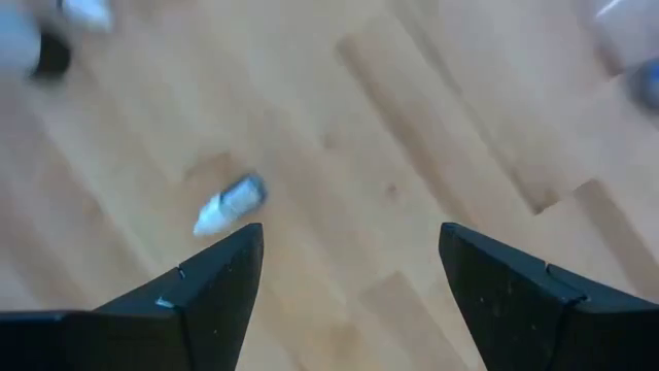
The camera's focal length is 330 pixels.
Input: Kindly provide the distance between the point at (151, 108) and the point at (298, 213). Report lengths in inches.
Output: Approximately 4.4 in.
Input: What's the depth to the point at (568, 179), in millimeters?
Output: Approximately 201 mm.
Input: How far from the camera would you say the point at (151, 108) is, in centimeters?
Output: Approximately 20.9 cm.
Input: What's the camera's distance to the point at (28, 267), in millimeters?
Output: Approximately 219 mm.
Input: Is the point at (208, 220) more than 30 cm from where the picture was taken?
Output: No.
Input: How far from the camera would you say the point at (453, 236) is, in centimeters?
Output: Approximately 9.7 cm.
